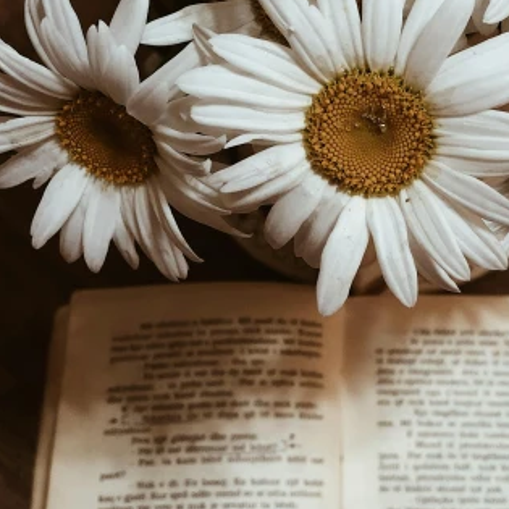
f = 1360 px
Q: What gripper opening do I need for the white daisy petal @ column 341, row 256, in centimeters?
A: About 1.0 cm, judging by the image.
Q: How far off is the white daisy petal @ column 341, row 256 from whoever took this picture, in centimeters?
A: It's roughly 33.4 cm from the lens.
